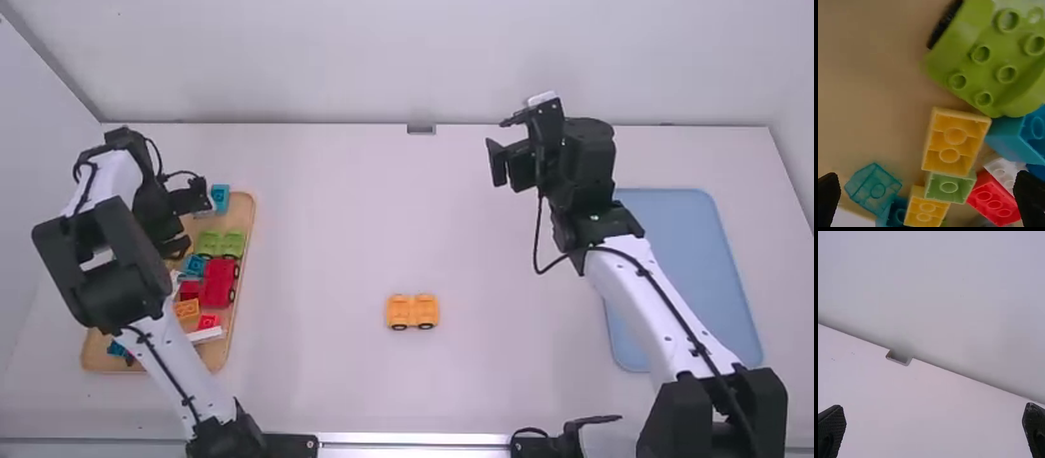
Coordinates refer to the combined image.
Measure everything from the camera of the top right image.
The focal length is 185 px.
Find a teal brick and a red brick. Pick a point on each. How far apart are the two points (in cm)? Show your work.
Teal brick: pixel (873, 186), depth ~ 16.0 cm
Red brick: pixel (993, 198), depth ~ 15.9 cm
Difference across the image ~ 10.5 cm
Depth difference = 16.0 - 15.9 = 0.1 cm
Straight-line distance = sqrt(difference across the image**2 + depth difference**2) = sqrt(10.5**2 + 0.1**2) = 10.5 cm
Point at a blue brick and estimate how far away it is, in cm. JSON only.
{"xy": [1026, 135], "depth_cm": 10.2}
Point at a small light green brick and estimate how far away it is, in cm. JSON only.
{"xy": [949, 186], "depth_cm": 14.0}
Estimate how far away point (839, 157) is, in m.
0.164
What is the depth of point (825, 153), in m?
0.162
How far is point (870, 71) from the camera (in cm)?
11.6
